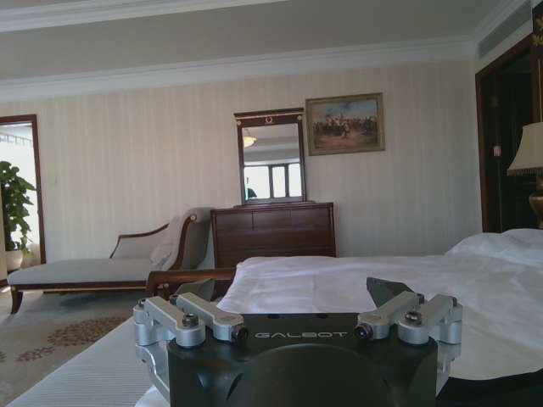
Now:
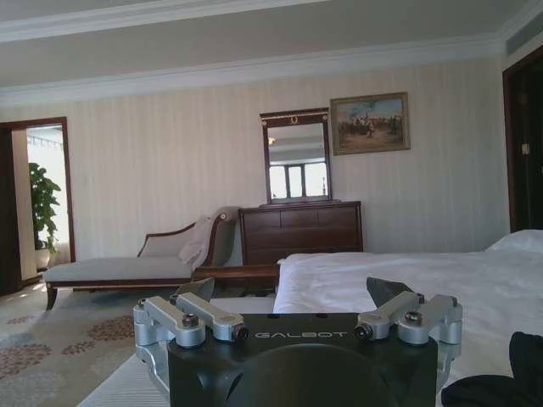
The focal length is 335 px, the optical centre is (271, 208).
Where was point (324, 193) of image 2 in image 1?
[298, 194]
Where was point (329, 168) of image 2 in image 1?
[304, 168]
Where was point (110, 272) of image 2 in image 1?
[78, 274]
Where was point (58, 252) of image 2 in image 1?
[31, 253]
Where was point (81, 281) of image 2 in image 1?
[47, 284]
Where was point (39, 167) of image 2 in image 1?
[11, 166]
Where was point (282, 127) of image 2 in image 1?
[256, 127]
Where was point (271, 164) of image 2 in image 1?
[246, 164]
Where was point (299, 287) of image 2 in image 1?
[237, 294]
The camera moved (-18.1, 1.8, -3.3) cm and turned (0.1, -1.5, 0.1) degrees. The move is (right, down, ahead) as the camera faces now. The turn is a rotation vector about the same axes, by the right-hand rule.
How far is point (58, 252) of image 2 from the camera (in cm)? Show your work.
Match in image 1: (31, 253)
Lens distortion: small
Without the rotation = (31, 253) rotated by (-0.1, 1.5, -0.1) degrees = (44, 253)
Disparity in x = 44 − 58 = -14 px
Pixels from centre = 44 − 271 = -227 px
Depth = (focal length × move right − pixels from centre × move ahead) / disparity = (335 × (-18.1) − (-227) × (-3.3)) / (-14) = (-6063.5 − 749.1) / (-14) = -6812.6 / (-14) = 486.6 cm
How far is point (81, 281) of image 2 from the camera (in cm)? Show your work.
Match in image 1: (47, 284)
Lens distortion: small
Without the rotation = (47, 284) rotated by (-0.1, 1.5, -0.1) degrees = (60, 284)
Disparity in x = 60 − 81 = -21 px
Pixels from centre = 60 − 271 = -211 px
Depth = (focal length × move right − pixels from centre × move ahead) / disparity = (335 × (-18.1) − (-211) × (-3.3)) / (-21) = (-6063.5 − 696.3) / (-21) = -6759.8 / (-21) = 321.9 cm
